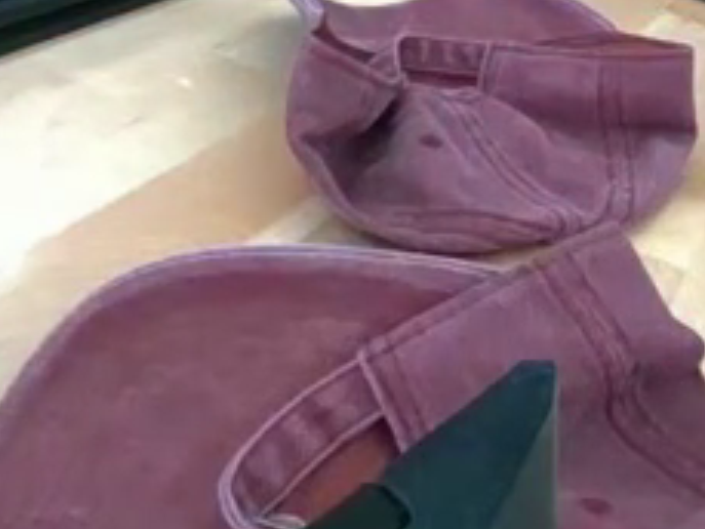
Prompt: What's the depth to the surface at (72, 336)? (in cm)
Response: 28.7 centimeters.

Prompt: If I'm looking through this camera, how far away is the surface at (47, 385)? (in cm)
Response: 27.8 centimeters.

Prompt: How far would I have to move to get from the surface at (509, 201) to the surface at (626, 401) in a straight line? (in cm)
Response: 11.8 centimeters.

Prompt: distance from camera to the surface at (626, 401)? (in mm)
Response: 290 millimeters.

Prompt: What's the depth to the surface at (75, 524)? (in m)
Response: 0.253 meters.

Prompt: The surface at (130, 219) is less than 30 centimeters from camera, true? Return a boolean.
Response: False

